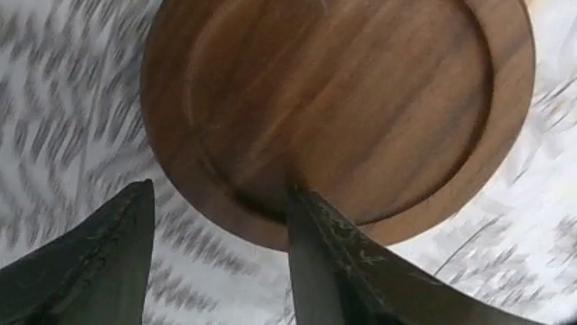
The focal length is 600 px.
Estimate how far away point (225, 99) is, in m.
0.138
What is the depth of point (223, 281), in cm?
17.3
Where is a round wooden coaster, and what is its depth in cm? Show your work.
Position in the image: (340, 56)
Endpoints: (142, 79), (534, 59)
Span in pixels = √((534 - 142)² + (79 - 59)²) = 393 px
Physical span ≈ 8.7 cm
Depth = focal length · physical span / span in pixels = 600 · 8.7 / 393 = 13.3 cm
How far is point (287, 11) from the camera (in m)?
0.128
